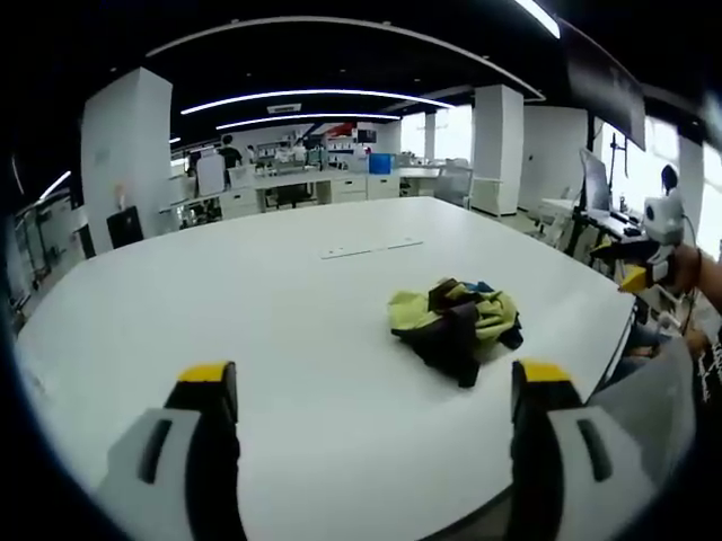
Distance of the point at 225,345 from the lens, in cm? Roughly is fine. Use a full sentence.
The estimated depth of the point at 225,345 from the camera is 31 cm.
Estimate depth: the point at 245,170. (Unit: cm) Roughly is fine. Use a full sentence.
The camera is separated from the point at 245,170 by 205 cm.
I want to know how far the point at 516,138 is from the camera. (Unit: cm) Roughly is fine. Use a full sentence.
The camera sees the point at 516,138 at a depth of 347 cm.
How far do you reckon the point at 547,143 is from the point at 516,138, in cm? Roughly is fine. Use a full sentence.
In the real scene, the point at 547,143 and the point at 516,138 are separated by 85 cm, point to point.
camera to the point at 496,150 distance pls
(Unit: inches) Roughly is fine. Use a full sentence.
The camera is separated from the point at 496,150 by 142 in.
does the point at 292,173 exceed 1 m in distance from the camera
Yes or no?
Yes
